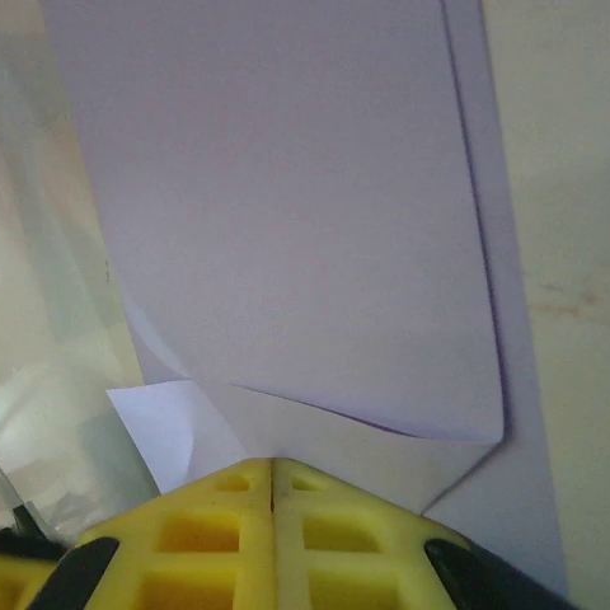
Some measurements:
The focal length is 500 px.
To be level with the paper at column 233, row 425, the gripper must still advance 1 centimeter.
